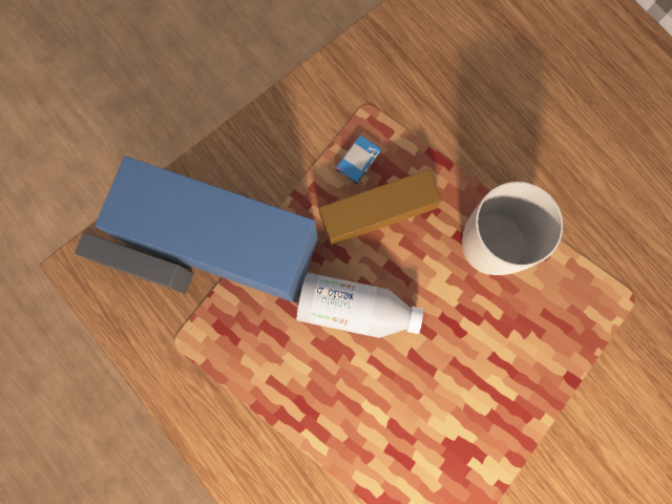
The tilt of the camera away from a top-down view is 10°.
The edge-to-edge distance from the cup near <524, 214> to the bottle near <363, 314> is 8.1 cm.
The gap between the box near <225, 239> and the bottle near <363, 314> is 0.5 cm.
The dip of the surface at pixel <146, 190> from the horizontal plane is 0°.
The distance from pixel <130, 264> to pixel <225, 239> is 11.7 cm.
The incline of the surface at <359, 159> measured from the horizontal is 0°.
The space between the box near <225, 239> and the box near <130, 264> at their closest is 0.8 cm.
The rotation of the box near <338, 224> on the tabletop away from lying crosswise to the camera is 20°.
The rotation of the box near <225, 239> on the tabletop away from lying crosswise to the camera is 19°.
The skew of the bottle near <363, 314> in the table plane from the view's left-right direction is 12°.
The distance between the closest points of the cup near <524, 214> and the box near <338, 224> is 3.8 cm.
